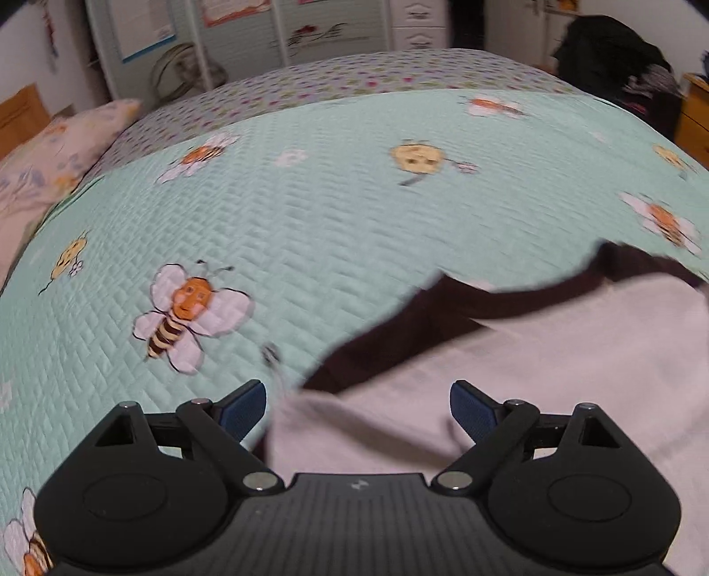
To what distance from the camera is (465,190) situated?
33.8 centimetres

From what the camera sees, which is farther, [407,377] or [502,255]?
[502,255]

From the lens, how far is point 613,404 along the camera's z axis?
0.15 metres

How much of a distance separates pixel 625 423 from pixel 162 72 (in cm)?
252.5

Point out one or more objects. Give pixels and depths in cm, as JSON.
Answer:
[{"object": "mint quilted bee-print bedspread", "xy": [337, 247], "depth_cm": 29.7}]

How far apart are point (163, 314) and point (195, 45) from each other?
2180 mm

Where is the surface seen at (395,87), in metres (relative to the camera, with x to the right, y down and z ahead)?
(0.087, -0.520, 0.664)

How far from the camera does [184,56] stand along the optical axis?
1.44 metres

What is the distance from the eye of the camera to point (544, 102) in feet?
1.84

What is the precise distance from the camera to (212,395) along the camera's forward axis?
8.44 inches

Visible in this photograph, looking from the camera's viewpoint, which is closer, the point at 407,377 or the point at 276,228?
the point at 407,377

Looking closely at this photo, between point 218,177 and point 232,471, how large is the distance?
47.0 centimetres

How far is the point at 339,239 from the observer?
0.30 metres

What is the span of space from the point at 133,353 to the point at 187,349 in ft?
0.21

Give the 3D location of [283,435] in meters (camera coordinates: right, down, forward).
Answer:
(-0.040, 0.069, 0.164)

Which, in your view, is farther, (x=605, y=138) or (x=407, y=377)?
(x=605, y=138)

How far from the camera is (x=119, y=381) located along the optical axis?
0.750ft

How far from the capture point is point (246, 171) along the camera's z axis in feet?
1.41
